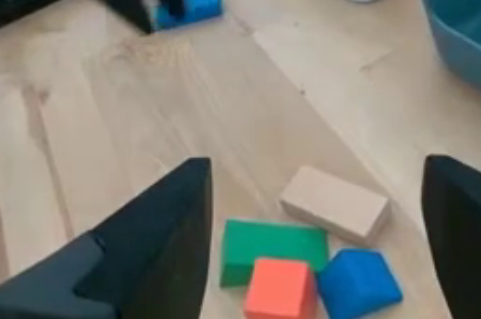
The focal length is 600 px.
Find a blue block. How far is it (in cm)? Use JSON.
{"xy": [355, 284], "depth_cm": 30.7}
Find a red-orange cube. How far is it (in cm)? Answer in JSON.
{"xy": [281, 293], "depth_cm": 30.3}
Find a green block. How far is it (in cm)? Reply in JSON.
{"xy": [257, 240], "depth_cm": 34.3}
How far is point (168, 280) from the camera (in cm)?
7.4
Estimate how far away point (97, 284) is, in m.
0.061
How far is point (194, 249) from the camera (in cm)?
8.7
